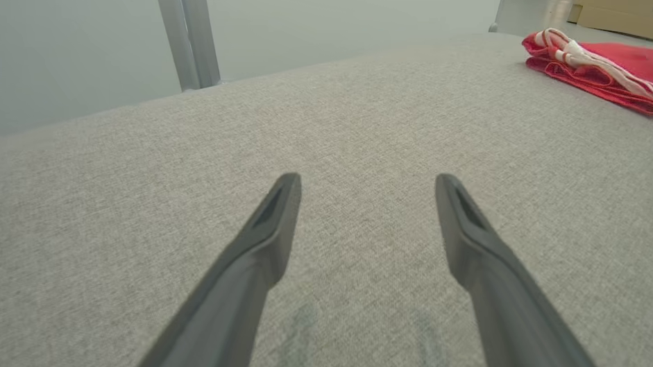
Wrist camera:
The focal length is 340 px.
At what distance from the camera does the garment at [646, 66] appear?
Depth: 12.1 in.

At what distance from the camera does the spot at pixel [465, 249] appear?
Depth: 3.1 in.

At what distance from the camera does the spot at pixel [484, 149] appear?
Depth: 9.1 in.

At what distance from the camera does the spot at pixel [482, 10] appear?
Depth: 39.5 in.

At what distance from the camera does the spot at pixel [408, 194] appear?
Depth: 7.6 in.

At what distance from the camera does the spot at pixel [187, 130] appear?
Depth: 10.0 in.

